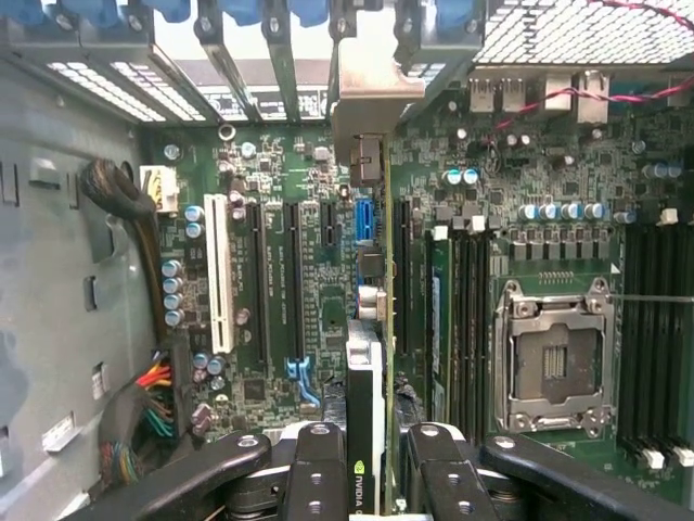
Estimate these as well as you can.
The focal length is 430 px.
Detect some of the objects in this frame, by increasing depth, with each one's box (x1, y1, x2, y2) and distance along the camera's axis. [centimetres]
- black cable bundle: [79, 158, 167, 343], 17.3 cm
- white pci slot: [204, 194, 233, 354], 22.5 cm
- blue capacitor: [184, 205, 204, 223], 23.0 cm
- blue capacitor: [185, 223, 204, 239], 23.0 cm
- blue capacitor: [160, 259, 182, 278], 23.1 cm
- blue capacitor: [163, 278, 183, 294], 23.2 cm
- blue capacitor: [164, 293, 183, 310], 23.3 cm
- blue capacitor: [165, 309, 184, 327], 23.4 cm
- black pcie slot: [247, 203, 269, 364], 23.9 cm
- blue capacitor: [192, 352, 210, 370], 23.9 cm
- blue capacitor: [206, 356, 226, 376], 23.9 cm
- black pcie slot: [394, 201, 411, 355], 23.9 cm
- black pcie slot: [283, 203, 305, 360], 24.2 cm
- green computer motherboard: [143, 92, 694, 501], 24.6 cm
- silver cpu socket: [493, 278, 615, 437], 26.0 cm

